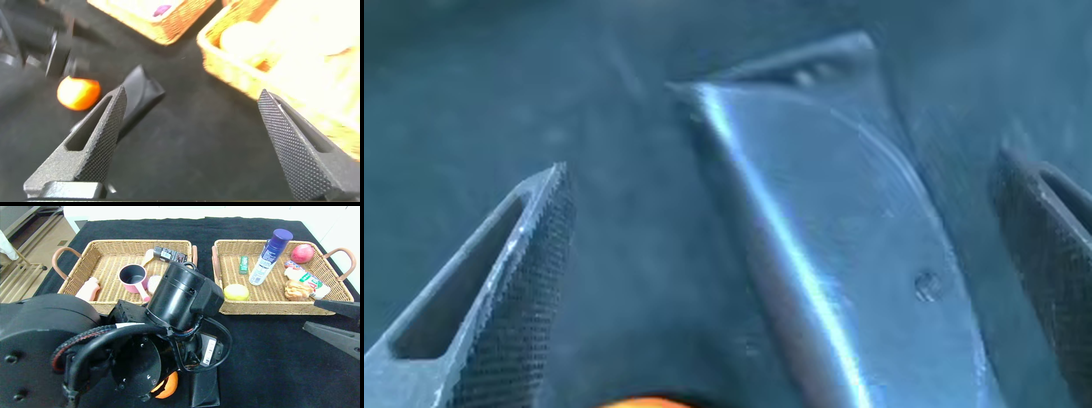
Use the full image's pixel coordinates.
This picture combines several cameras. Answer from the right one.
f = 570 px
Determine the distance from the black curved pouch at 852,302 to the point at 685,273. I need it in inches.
Somewhere around 2.3 in.

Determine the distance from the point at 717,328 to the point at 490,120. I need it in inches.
Somewhere around 4.0 in.

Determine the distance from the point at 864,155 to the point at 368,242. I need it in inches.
Somewhere around 6.3 in.

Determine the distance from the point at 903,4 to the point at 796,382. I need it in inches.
Somewhere around 5.4 in.

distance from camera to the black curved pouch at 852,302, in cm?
It's 16.6 cm away.

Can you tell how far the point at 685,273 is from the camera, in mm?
196 mm.

